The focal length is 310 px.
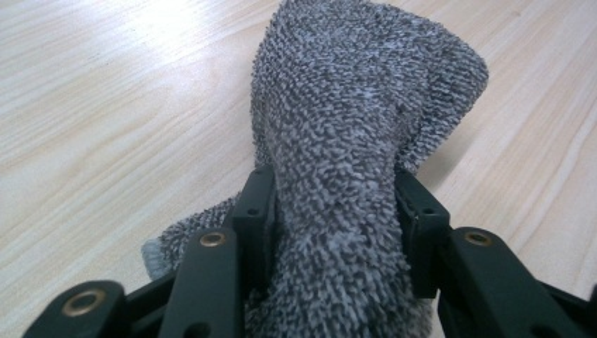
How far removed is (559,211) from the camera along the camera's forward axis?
0.441 feet

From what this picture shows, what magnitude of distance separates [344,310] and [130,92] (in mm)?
154

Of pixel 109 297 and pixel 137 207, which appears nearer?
pixel 109 297

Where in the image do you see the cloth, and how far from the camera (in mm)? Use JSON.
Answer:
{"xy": [352, 141], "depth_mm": 80}

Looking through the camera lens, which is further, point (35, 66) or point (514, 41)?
point (514, 41)

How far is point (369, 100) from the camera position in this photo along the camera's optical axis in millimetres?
89

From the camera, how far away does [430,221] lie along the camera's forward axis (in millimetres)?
71

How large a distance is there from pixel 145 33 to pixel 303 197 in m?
0.167

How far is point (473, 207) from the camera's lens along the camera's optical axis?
0.439 feet

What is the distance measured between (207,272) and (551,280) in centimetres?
13.3

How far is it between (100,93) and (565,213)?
23.0cm

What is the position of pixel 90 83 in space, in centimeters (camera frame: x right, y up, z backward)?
(-11.0, 4.5, -16.1)

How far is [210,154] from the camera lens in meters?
0.142

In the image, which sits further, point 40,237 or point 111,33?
point 111,33

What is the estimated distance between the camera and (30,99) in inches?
6.07

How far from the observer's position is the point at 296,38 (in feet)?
0.345

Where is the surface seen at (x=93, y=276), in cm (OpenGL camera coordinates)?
(-7.7, -4.1, -11.4)

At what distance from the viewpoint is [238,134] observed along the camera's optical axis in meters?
0.148
